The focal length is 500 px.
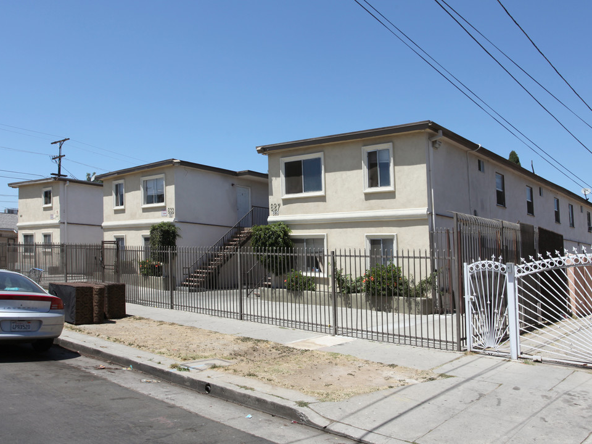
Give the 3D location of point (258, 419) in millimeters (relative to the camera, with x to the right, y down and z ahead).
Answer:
(-436, 2315, 5830)

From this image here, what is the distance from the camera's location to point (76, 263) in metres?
16.8

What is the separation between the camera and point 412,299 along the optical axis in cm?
1412

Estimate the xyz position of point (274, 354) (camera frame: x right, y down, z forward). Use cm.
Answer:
(-39, 236, 883)

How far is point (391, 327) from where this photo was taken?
12.0 metres

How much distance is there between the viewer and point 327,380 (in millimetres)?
7161

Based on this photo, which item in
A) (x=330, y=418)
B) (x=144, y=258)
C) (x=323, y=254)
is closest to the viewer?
(x=330, y=418)

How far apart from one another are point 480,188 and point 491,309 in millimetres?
10725

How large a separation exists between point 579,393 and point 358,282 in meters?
9.39

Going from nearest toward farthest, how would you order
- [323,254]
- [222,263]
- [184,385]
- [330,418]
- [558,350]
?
[330,418] < [184,385] < [558,350] < [323,254] < [222,263]

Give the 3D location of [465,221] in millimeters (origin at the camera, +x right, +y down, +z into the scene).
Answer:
(3875, -22, 11255)

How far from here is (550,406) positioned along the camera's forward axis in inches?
231

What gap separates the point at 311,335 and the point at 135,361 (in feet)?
12.8

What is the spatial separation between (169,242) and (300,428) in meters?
17.1

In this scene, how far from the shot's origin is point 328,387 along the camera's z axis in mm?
6825

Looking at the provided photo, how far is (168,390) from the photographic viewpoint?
22.8 ft

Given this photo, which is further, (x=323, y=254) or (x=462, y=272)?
(x=323, y=254)

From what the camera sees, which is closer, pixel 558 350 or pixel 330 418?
pixel 330 418

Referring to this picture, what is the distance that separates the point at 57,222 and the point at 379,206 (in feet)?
66.8

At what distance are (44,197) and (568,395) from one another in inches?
1174

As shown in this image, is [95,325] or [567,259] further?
[95,325]

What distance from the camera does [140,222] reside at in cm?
2360

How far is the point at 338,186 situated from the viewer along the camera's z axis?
17225 millimetres
